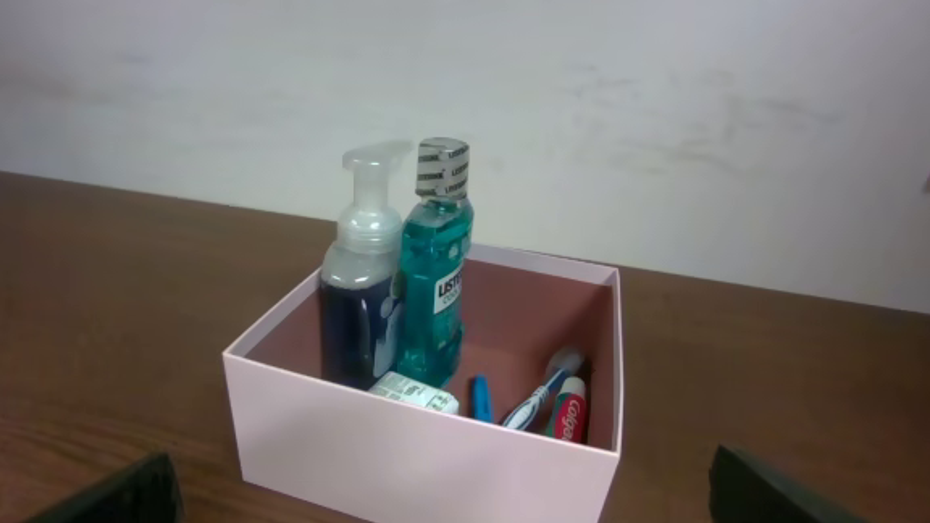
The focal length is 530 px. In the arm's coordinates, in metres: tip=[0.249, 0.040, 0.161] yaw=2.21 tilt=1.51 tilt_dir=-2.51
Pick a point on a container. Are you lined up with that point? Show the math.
Container: pixel (422, 452)
Spot straight below the gripper: below the picture
Gap right in the picture: about 0.002 m
Gap up in the picture: about 0.113 m
Picture right, in the arm's axes = (cos(yaw), sin(yaw)) = (cos(2.21), sin(2.21)) = (-0.597, 0.803)
Picture up, in the arm's axes = (-sin(yaw), cos(yaw)) = (-0.803, -0.597)
Move = gap right * picture right + gap up * picture up = 0.002 * (-0.597, 0.803) + 0.113 * (-0.803, -0.597) = (-0.092, -0.066) m
Goal = tip + move = (0.249, 0.040) + (-0.092, -0.066) = (0.157, -0.026) m
Distance to move = sqrt((-0.092)^2 + (-0.066)^2) = 0.113 m
Lined up (within 0.02 m)? 0.113 >= 0.02, so no
